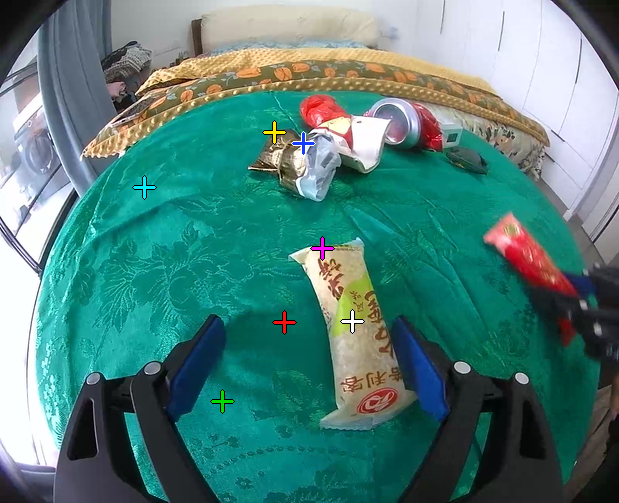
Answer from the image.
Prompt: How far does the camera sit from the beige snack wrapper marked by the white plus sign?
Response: It's roughly 91 mm from the lens.

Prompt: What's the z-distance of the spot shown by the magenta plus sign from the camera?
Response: The camera is 112 mm from the spot shown by the magenta plus sign.

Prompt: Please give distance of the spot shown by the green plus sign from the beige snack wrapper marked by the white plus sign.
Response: approx 72 mm

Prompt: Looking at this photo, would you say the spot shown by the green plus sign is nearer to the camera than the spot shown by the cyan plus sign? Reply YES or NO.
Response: YES.

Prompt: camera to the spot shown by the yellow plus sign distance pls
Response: Close to 194 mm.

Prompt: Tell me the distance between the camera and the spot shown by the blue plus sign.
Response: That's 145 mm.

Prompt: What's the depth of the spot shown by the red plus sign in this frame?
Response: 117 mm, roughly.

